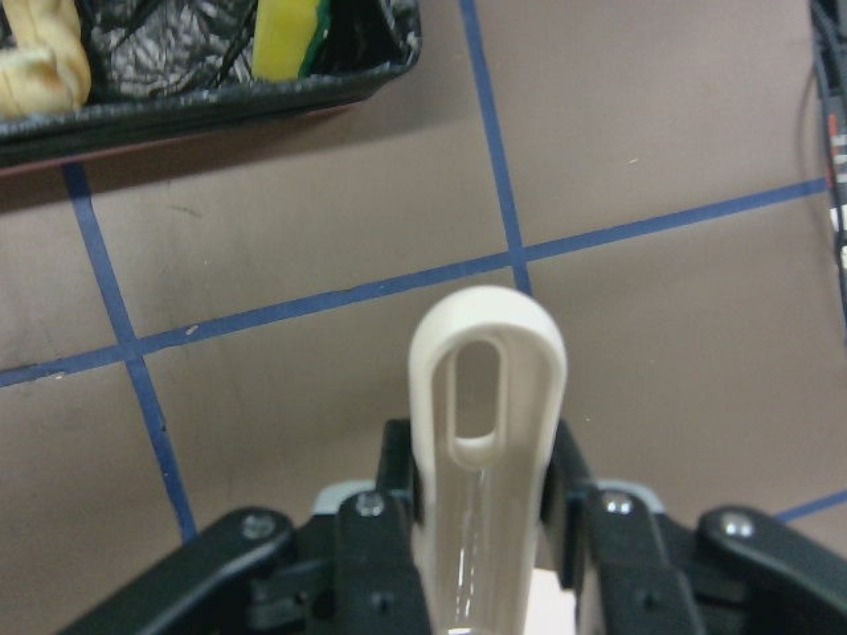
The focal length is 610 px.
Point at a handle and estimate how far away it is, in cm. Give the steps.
Location: (481, 482)
Edge pixels: (416, 460), (548, 460)
Size in the image = 548 − 416 = 132 px
Actual size ≈ 3.1 cm
Depth = focal length × actual size ÷ size in the image = 610 × 3.1 ÷ 132 = 14.3 cm
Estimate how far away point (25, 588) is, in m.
0.36
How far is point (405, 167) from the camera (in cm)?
39.3
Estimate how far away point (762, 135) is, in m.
0.45
